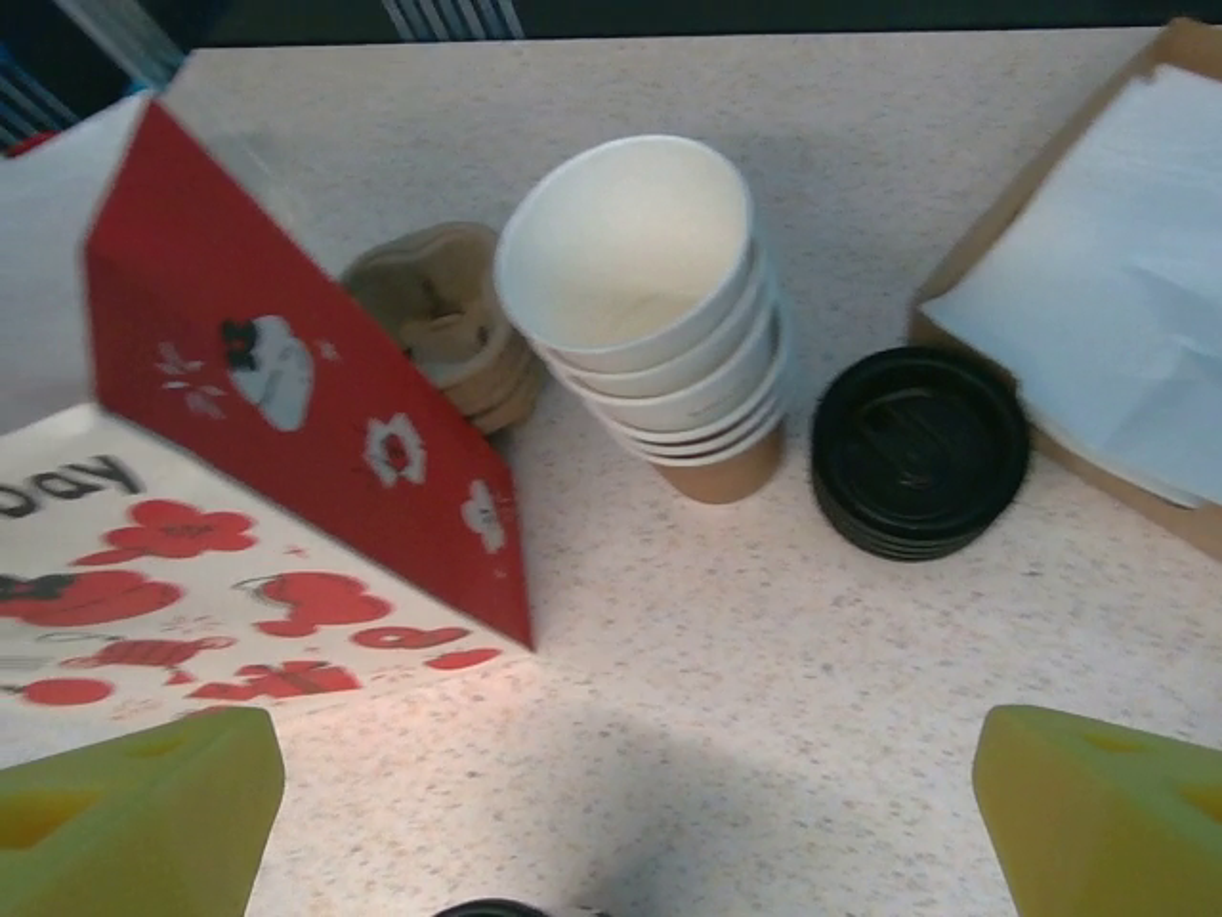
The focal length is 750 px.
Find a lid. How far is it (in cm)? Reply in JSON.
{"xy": [919, 434], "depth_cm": 33.4}
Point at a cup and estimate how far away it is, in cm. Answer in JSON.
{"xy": [621, 266], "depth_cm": 28.8}
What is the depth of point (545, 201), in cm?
26.6
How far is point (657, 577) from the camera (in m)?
0.386
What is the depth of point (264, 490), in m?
0.214
